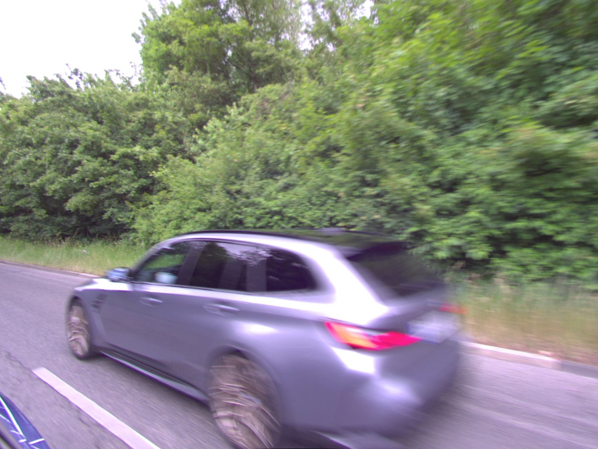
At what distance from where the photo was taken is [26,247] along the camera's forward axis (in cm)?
1730

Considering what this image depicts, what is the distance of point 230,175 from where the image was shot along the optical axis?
30.7ft

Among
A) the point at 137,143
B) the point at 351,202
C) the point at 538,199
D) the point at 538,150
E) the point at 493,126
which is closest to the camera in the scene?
the point at 538,150

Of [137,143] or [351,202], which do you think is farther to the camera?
[137,143]

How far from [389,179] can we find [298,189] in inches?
91.7

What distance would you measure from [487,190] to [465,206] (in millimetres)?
489

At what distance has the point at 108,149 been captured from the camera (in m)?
13.4

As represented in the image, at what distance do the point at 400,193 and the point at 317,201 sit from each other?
212cm

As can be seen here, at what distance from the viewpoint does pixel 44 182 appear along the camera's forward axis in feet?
48.5

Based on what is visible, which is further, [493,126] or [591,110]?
[493,126]

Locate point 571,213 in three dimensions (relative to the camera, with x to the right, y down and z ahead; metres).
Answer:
(3.42, -0.14, 4.65)

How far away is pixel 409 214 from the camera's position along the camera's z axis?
242 inches

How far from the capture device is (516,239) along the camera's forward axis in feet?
17.5

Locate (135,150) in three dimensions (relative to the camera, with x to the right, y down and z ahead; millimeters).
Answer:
(-5870, -2592, 13449)

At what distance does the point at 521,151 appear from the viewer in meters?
4.67

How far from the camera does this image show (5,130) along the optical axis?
1734 cm

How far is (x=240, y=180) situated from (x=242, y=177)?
15 cm

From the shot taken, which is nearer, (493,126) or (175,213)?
(493,126)

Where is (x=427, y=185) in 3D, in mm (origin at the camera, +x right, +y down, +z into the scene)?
(2065, -604, 5961)

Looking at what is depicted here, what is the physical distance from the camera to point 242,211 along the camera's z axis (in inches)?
345

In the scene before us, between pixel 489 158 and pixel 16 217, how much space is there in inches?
998

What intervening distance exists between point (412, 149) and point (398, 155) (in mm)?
274

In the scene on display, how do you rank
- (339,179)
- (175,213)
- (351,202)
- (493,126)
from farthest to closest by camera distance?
(175,213)
(339,179)
(351,202)
(493,126)
